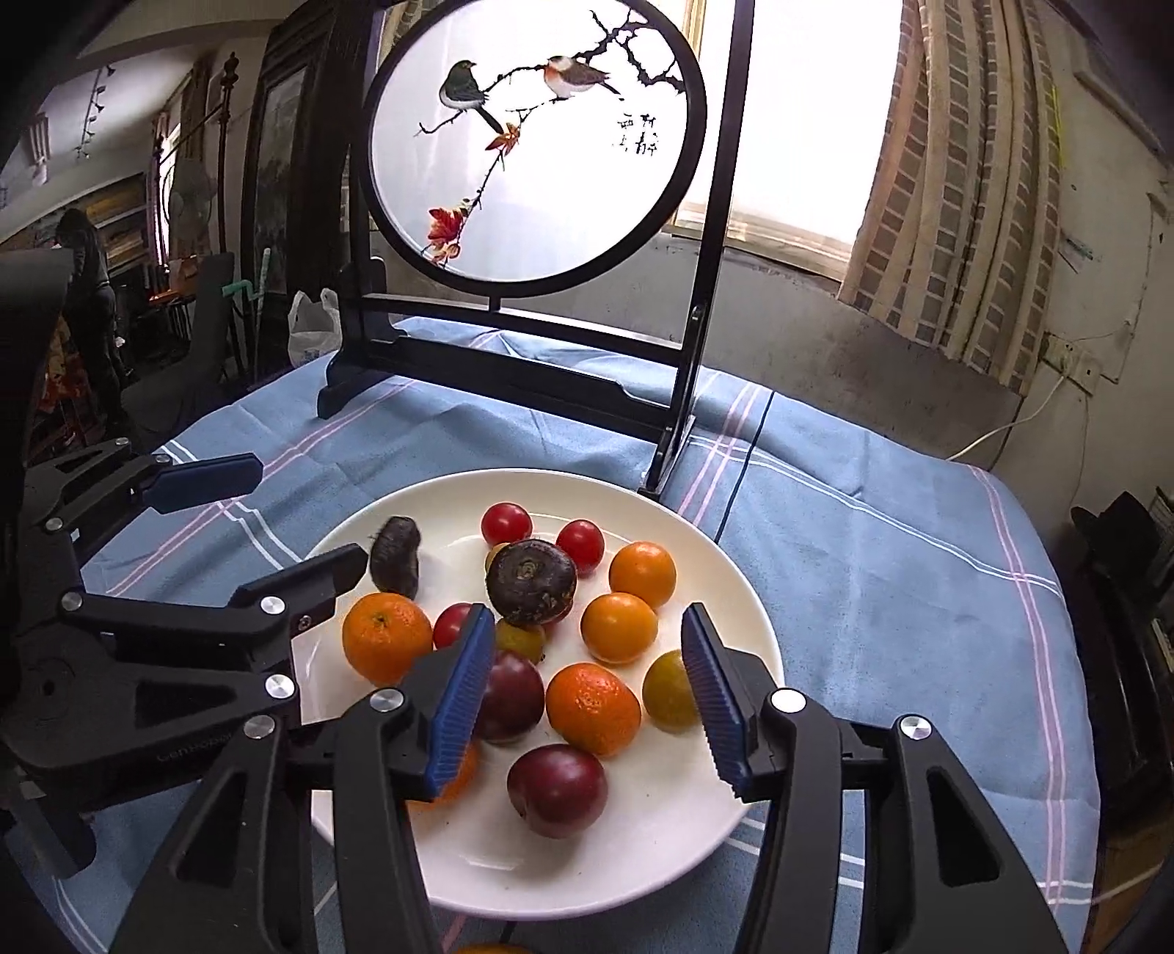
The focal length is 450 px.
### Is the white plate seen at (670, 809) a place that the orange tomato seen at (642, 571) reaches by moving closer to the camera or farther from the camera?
closer

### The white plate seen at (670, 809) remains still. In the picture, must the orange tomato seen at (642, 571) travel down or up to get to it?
down

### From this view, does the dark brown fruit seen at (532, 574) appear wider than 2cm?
yes

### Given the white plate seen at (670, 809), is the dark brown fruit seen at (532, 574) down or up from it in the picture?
up

